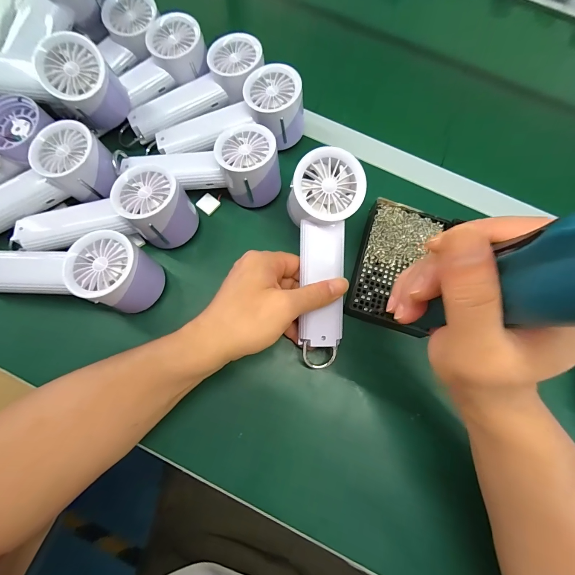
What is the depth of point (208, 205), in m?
0.33
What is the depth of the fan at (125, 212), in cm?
29.1
